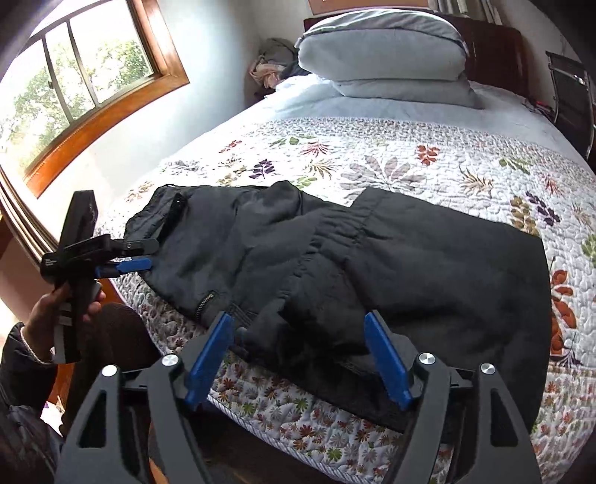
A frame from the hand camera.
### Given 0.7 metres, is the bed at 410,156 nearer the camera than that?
Yes.

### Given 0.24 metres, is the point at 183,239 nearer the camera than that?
No.

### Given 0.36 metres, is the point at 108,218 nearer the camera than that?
No.

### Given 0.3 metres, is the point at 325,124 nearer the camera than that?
No.

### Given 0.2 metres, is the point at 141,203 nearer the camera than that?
No.

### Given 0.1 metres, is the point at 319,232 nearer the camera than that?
No.

